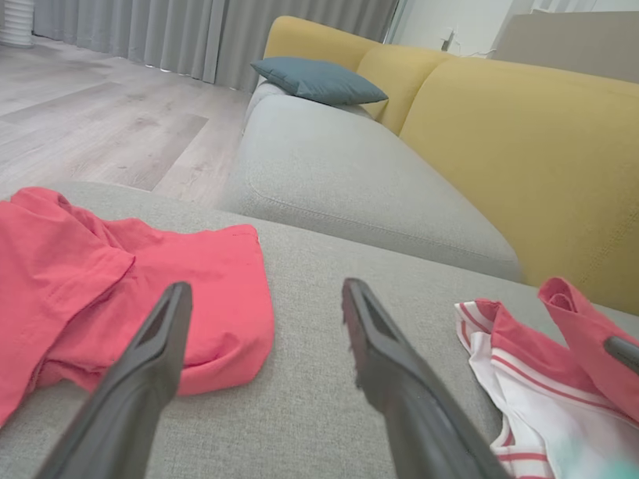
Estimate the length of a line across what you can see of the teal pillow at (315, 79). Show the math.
Real size ~ 64.4 cm
Endpoints: (251, 64), (386, 97)
Apparent size = sqrt((386 - 251)**2 + (97 - 64)**2) = 139 px
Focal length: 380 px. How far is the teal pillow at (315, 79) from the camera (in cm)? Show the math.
Depth = focal length * real size / apparent size = 380 * 64.4 / 139 = 176.1 cm
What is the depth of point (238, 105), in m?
2.865
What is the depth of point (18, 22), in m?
2.583
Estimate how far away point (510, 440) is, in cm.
23.4
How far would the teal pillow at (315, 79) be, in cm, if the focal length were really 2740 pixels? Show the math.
Depth = focal length * real size / apparent size = 2740 * 64.4 / 139 = 1269.5 cm
